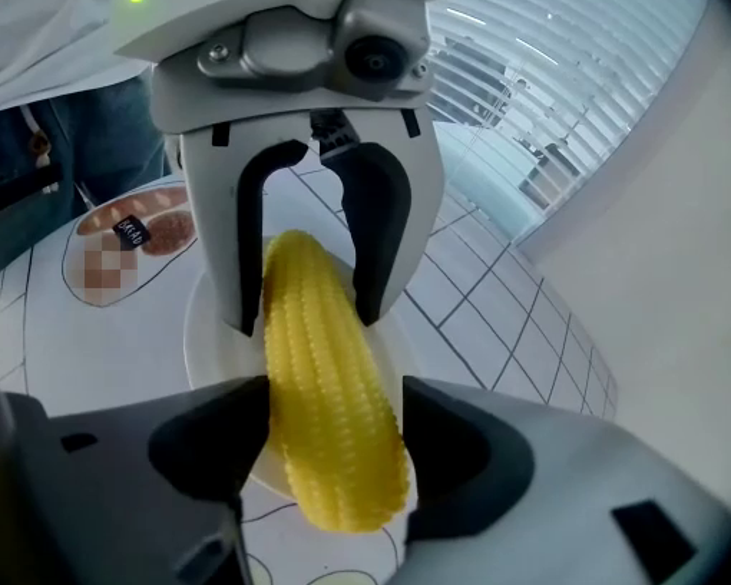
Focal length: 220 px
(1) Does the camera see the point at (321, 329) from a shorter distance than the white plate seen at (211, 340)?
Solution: Yes.
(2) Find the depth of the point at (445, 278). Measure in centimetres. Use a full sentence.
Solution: The estimated depth of the point at (445, 278) from the camera is 20.0 centimeters.
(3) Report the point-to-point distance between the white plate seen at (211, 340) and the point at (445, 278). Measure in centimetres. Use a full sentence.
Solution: The distance of the white plate seen at (211, 340) from the point at (445, 278) is about 19.4 centimeters.
